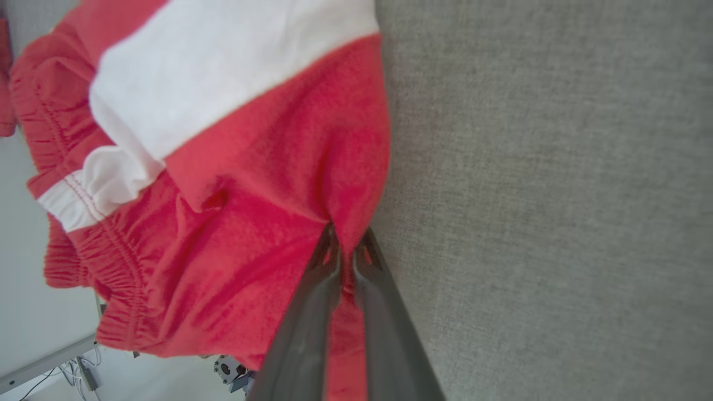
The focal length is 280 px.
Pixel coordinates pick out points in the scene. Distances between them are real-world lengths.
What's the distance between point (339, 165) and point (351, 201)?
11 mm
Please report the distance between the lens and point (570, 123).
69 mm
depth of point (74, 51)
93 mm
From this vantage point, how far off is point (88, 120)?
103 mm
